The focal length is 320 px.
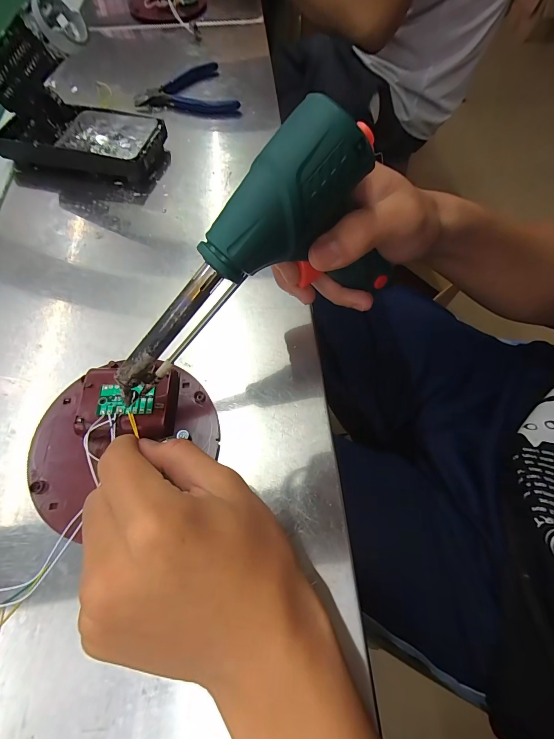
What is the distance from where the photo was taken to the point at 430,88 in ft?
2.129

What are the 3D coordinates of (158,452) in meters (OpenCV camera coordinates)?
(-0.064, 0.045, 0.174)

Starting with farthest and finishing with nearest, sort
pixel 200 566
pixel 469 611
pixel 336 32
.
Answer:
pixel 336 32 → pixel 469 611 → pixel 200 566

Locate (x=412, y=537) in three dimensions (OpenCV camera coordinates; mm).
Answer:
(131, 162, 311)

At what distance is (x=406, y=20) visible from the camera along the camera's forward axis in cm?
55.8

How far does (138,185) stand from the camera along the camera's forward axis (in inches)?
13.52

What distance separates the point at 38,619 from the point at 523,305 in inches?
17.62

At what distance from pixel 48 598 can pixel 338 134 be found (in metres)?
0.277

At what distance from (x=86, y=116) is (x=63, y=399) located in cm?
33.8

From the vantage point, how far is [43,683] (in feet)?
0.544

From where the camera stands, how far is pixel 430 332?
41.5 centimetres

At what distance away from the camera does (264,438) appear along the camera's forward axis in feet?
1.509

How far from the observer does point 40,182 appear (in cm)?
35.6

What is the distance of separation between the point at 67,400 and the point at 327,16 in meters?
0.732

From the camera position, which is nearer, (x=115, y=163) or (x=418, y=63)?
(x=115, y=163)

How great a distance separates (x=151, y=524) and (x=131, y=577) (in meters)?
0.019

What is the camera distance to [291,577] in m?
0.146

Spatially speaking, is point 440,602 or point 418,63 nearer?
point 440,602

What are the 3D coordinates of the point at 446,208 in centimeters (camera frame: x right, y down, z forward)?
(11.4, -10.8, 21.6)

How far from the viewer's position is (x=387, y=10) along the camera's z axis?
52.8 centimetres

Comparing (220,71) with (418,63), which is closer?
(220,71)

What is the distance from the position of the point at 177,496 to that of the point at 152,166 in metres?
0.357

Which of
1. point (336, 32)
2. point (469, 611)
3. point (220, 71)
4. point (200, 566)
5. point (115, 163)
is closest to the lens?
point (200, 566)
